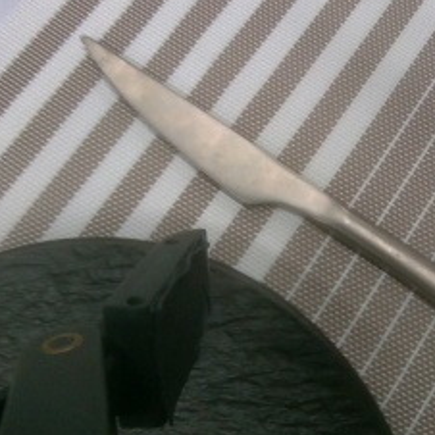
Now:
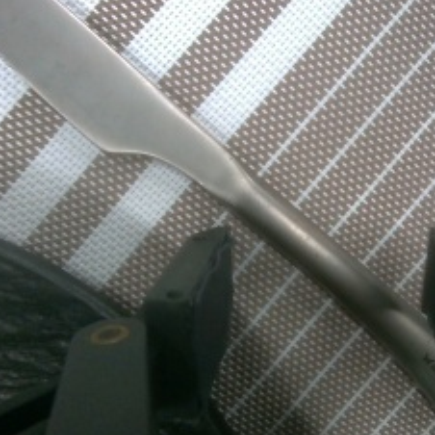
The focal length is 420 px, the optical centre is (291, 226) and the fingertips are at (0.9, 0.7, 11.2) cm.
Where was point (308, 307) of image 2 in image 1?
[396, 300]
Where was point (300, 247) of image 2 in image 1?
[383, 253]
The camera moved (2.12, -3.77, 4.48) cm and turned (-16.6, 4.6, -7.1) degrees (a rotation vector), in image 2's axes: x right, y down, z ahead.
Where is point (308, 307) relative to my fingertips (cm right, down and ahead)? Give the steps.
Match in image 1: (396, 300)
Lens distortion: small
Without the rotation = (396, 300) rotated by (16.6, -4.6, 7.1) degrees = (357, 187)
Disparity in y = 187 − 307 = -120 px
Pixels from centre = 187 − 226 = -39 px
Depth = (focal length × move down − pixels from centre × move ahead) / disparity = (420 × (-3.77) − (-39) × 4.48) / (-120) = (-1583.4 − (-174.72)) / (-120) = -1408.68 / (-120) = 11.7 cm
Right of the camera = (x − centre x) × depth / focal length = (308 − 291) × 11.7 / 420 = 0.5 cm
Down from the camera = (y − centre y) × depth / focal length = (307 − 226) × 11.7 / 420 = 2.3 cm
From the fingertips = (right, down, depth) − fingertips = (0.5, 2.3, 11.7) − (0.9, 0.7, 11.2) = (-0.4, 1.6, 0.5) cm
Between the fingers? maybe
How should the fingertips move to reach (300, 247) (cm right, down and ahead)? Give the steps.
Match in image 1: (383, 253)
Lens distortion: small
Without the rotation = (383, 253) rotated by (16.6, -4.6, 7.1) degrees = (353, 140)
Disparity in y = 140 − 247 = -107 px
Pixels from centre = 140 − 226 = -86 px
Depth = (focal length × move down − pixels from centre × move ahead) / disparity = (420 × (-3.77) − (-86) × 4.48) / (-107) = (-1583.4 − (-385.28)) / (-107) = -1198.12 / (-107) = 11.2 cm
Right of the camera = (x − centre x) × depth / focal length = (300 − 291) × 11.2 / 420 = 0.2 cm
Down from the camera = (y − centre y) × depth / focal length = (247 − 226) × 11.2 / 420 = 0.6 cm
From the fingertips = (right, down, depth) − fingertips = (0.2, 0.6, 11.2) − (0.9, 0.7, 11.2) = (-0.7, -0.1, 0.0) cm
Between the fingers? yes
